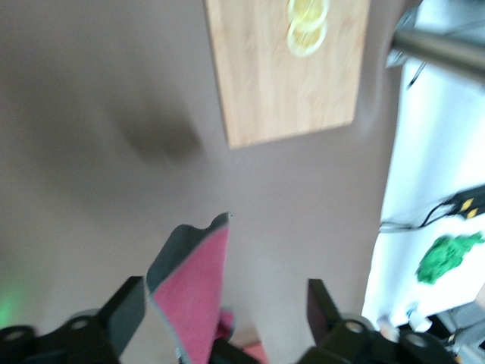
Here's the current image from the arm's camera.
[INFO] fingertip-to-cloth at x=184, y=276 distance: 3.8 inches
